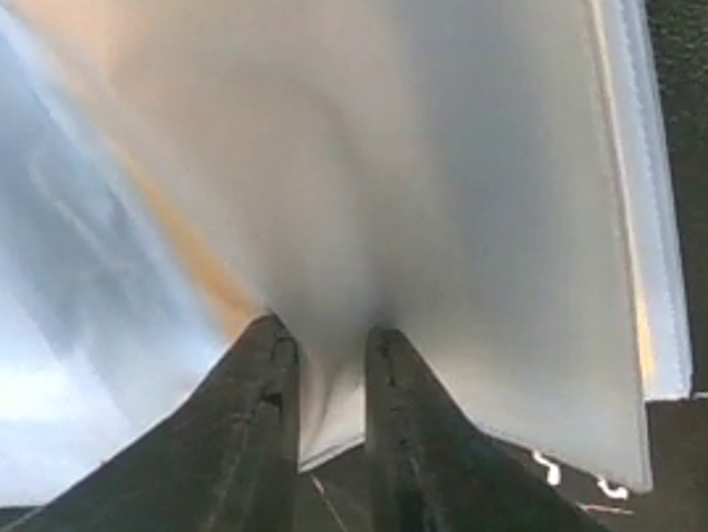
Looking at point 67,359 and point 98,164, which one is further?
point 67,359

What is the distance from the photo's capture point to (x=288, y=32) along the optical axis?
0.111 meters

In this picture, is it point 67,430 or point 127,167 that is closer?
point 127,167

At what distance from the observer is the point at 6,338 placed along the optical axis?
0.146 m

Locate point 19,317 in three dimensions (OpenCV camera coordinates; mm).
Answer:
(-42, 6, 143)

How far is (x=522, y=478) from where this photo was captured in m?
0.095

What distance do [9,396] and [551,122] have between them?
8.3cm

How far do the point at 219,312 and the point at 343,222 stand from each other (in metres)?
0.023

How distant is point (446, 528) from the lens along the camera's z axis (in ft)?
0.270

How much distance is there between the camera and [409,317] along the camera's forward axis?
14.1 cm

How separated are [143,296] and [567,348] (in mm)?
54

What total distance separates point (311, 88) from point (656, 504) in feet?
0.336

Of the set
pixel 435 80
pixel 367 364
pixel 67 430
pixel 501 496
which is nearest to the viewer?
pixel 501 496

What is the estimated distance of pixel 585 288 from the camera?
5.39 inches

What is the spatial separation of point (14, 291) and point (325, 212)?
41 mm

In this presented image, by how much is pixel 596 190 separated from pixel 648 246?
0.013 metres

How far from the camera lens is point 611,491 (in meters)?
0.181

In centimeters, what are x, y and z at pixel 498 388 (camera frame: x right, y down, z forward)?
(1.9, 1.6, 15.1)

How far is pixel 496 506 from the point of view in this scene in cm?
8.7

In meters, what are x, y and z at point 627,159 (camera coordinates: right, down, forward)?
(0.030, -0.012, 0.123)

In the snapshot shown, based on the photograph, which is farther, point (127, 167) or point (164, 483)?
point (127, 167)

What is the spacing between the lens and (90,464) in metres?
0.165

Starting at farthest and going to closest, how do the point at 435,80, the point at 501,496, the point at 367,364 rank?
the point at 367,364 > the point at 435,80 > the point at 501,496
